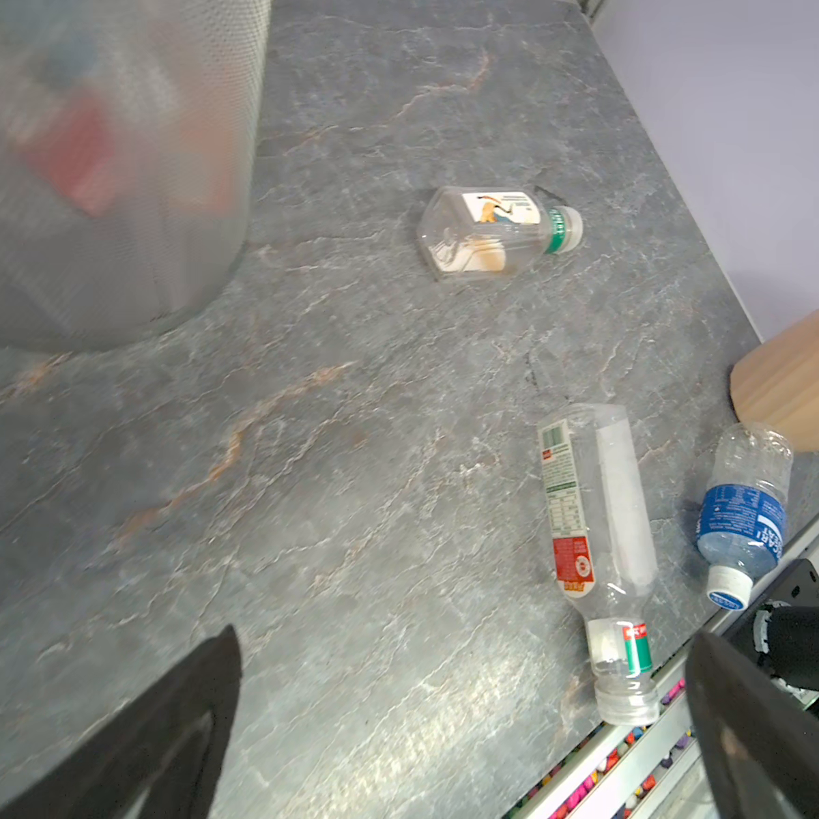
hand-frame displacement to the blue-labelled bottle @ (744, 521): Right 9.8 in / down 6.6 in / forward 9.3 in
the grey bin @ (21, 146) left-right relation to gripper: Left
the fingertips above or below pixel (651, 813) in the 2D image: Above
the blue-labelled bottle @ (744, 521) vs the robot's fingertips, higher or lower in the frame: Higher
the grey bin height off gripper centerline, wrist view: Up 3.6 in
